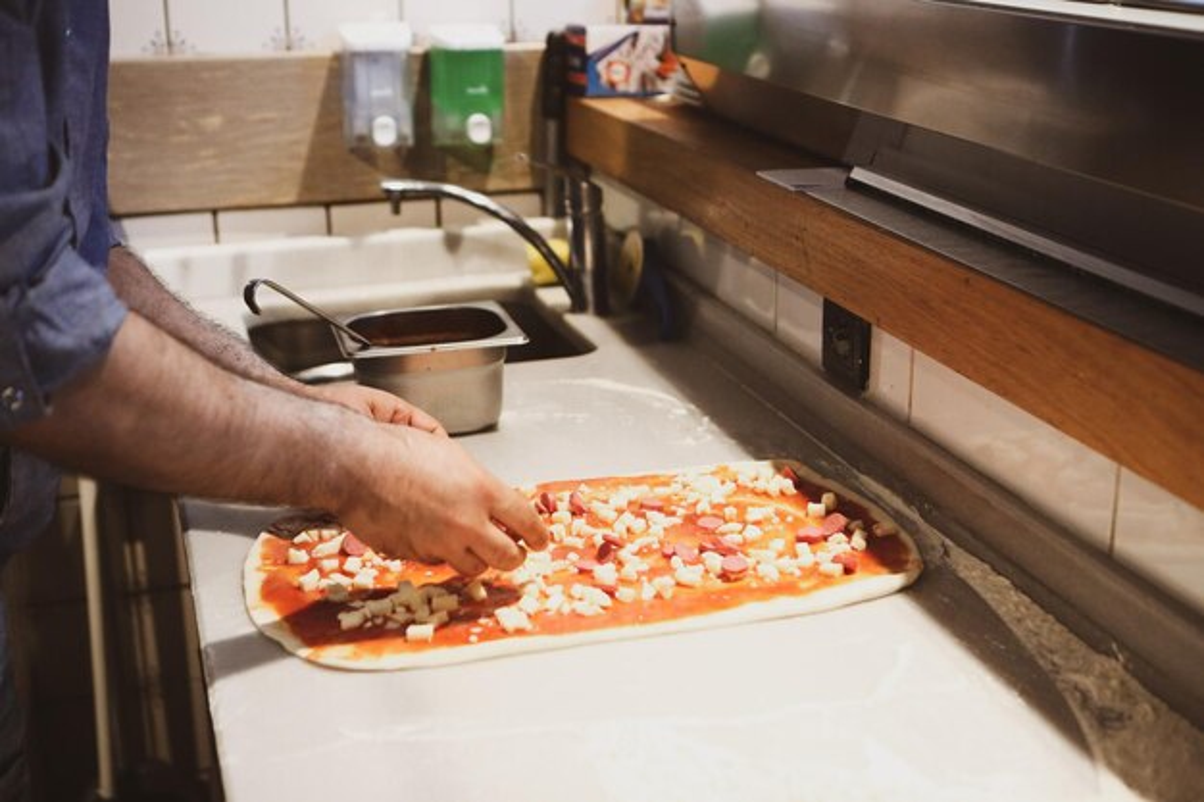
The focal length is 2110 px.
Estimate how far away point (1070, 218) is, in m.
2.19
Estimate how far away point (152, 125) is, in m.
3.12
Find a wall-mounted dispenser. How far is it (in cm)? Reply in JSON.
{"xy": [376, 85], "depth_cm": 316.7}
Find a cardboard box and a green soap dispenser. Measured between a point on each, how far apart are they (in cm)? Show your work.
Cardboard box: at (620, 60), depth ~ 321.7 cm
Green soap dispenser: at (466, 85), depth ~ 320.0 cm
Offset in the image plane ~ 23.7 cm
Depth offset = 321.7 - 320.0 = 1.7 cm
Straight-line distance = sqrt(offset in the image plane**2 + depth offset**2) = sqrt(23.7**2 + 1.7**2) = 23.8 cm
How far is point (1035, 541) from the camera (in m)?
2.25
